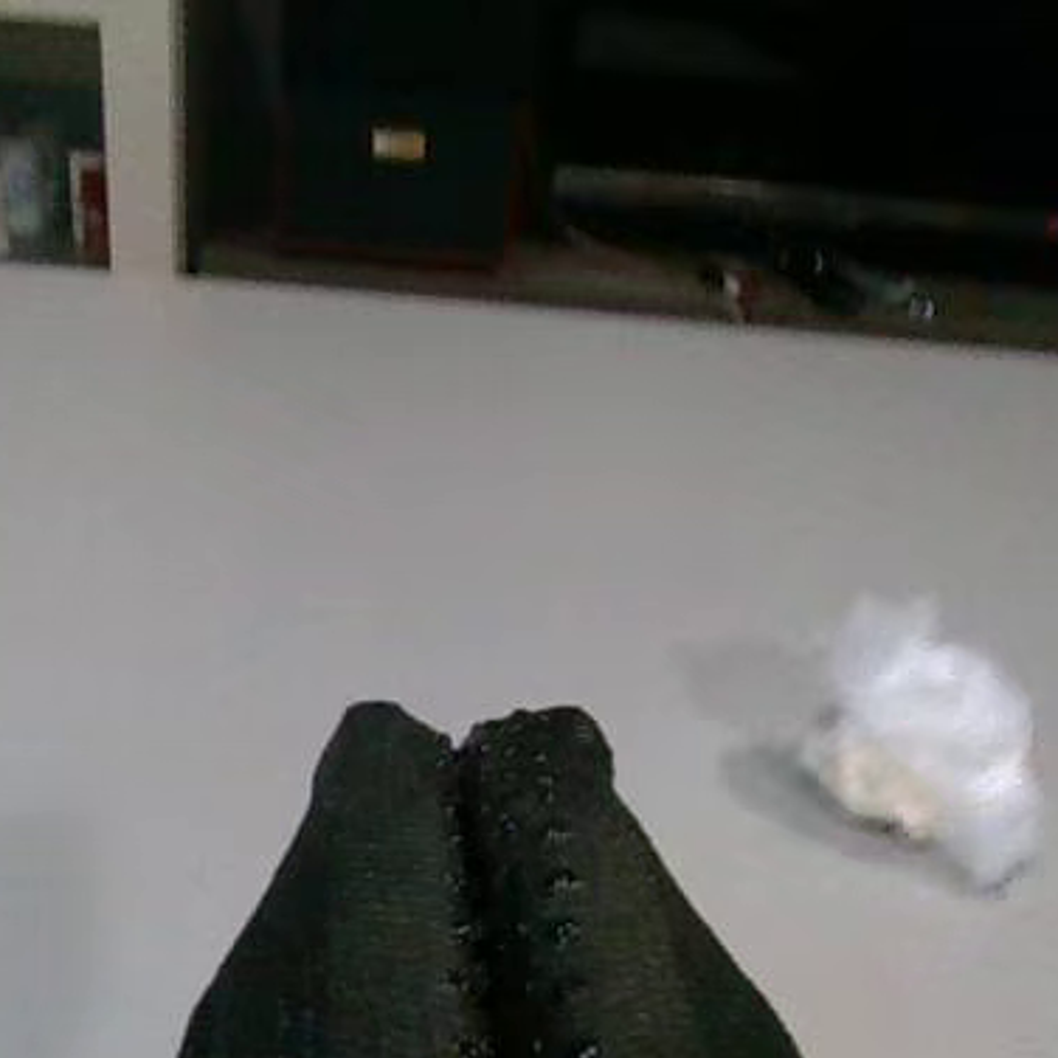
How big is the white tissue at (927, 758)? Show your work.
Actual size: about 4.3 cm
Edge pixels: (890, 825), (986, 656)
Size in the image = sqrt((986 - 890)^2 + (825 - 656)^2) = 194 px
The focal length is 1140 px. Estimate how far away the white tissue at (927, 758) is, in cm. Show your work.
Depth = focal length * actual size / size in the image = 1140 * 4.3 / 194 = 25.3 cm
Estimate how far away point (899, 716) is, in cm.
25.2
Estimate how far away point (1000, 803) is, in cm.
24.2
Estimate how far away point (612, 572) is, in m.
0.365
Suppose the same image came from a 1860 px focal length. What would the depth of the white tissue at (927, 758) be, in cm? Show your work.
Depth = focal length * actual size / size in the image = 1860 * 4.3 / 194 = 41.2 cm
